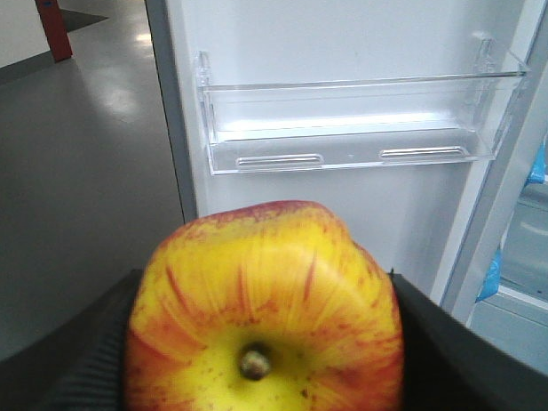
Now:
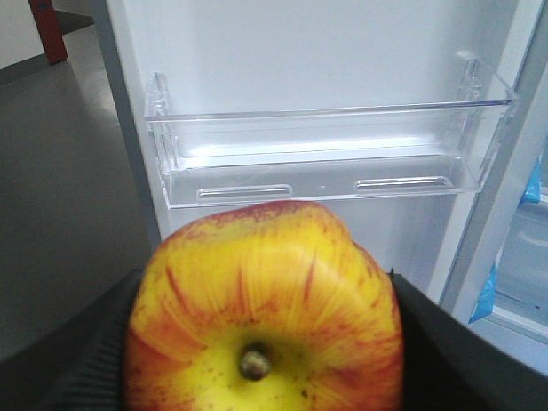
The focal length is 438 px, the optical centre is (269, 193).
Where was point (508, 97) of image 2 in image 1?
[521, 69]
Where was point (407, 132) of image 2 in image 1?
[426, 108]
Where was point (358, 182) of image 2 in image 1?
[383, 152]
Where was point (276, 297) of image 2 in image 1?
moved
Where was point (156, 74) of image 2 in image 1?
[201, 53]
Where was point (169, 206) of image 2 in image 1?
[212, 173]
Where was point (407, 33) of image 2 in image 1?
[428, 15]
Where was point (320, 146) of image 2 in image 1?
[346, 121]
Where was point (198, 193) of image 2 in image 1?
[237, 161]
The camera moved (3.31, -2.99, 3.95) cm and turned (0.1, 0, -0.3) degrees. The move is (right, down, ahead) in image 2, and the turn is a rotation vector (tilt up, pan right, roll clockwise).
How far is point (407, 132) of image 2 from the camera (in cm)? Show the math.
Match in image 1: (426, 108)
Lens distortion: small
Corrected for the turn = (426, 108) rotated by (-0.1, 0, 0.3) degrees = (426, 110)
Parallax in y = 110 - 132 = -22 px
Pixels from centre = 110 - 193 = -83 px
Depth = (focal length · move down - pixels from centre · move ahead) / parallax = (438 · (-2.99) - (-83) · 3.95) / (-22) = (-1309.62 - (-327.85)) / (-22) = -981.77 / (-22) = 44.6 cm
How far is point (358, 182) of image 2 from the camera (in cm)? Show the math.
Match in image 1: (383, 152)
Lens distortion: small
Corrected for the turn = (383, 152) rotated by (-0.1, 0, 0.3) degrees = (383, 153)
Parallax in y = 153 - 182 = -29 px
Pixels from centre = 153 - 193 = -40 px
Depth = (focal length · move down - pixels from centre · move ahead) / parallax = (438 · (-2.99) - (-40) · 3.95) / (-29) = (-1309.62 - (-158)) / (-29) = -1151.62 / (-29) = 39.7 cm
